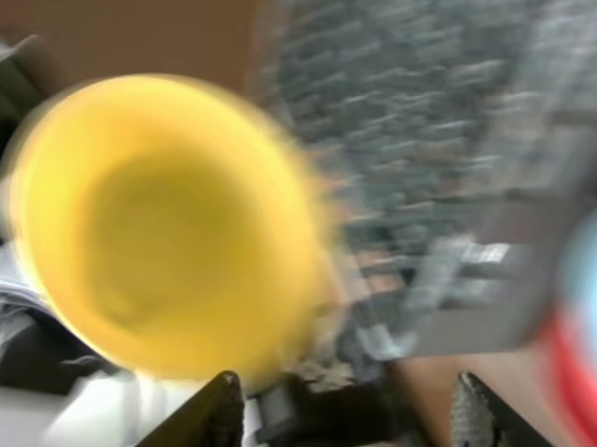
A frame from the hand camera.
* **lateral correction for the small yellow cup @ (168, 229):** Left
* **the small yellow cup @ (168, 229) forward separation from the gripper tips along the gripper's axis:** 1.9 in
